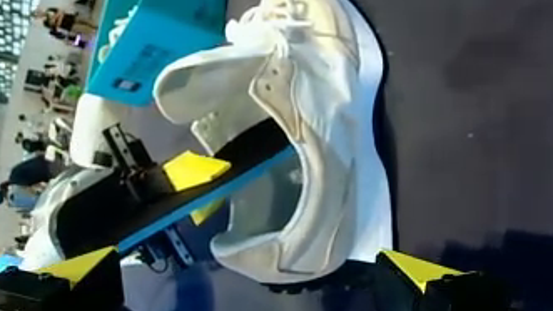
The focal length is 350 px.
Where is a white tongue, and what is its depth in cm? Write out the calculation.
Position in the image: (197, 84)
Edge pixels: (157, 103), (264, 56)
Apparent size = √((264 - 157)² + (103 - 56)²) = 117 px
Actual size ≈ 7.8 cm
Distance = focal length × actual size / apparent size = 350 × 7.8 / 117 = 23.3 cm
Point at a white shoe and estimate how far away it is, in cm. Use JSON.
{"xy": [298, 62], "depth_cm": 23.8}
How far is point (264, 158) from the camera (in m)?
0.229
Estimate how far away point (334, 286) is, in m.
0.267
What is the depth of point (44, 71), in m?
6.397
